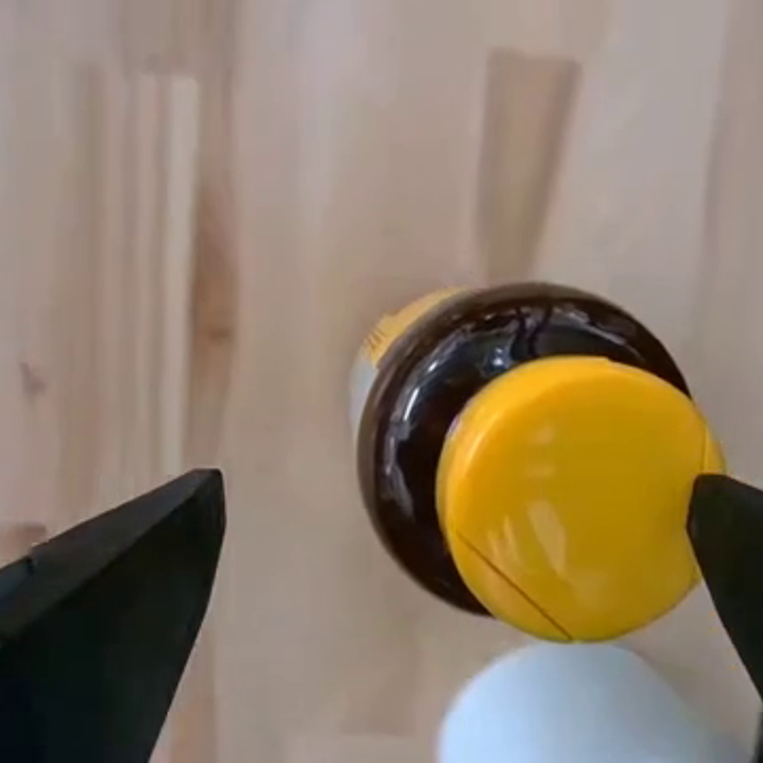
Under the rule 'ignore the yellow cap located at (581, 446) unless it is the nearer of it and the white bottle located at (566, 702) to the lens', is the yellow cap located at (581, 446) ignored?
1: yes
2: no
2: no
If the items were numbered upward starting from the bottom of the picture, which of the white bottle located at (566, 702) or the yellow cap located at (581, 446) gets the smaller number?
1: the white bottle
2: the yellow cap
1: the white bottle
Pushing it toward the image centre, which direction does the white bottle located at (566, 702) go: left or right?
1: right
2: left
2: left
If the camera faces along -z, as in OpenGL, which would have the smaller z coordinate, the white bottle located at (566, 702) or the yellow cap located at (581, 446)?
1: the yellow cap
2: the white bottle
2: the white bottle
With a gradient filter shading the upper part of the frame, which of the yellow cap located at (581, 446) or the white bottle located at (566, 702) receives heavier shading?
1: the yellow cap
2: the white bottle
1: the yellow cap
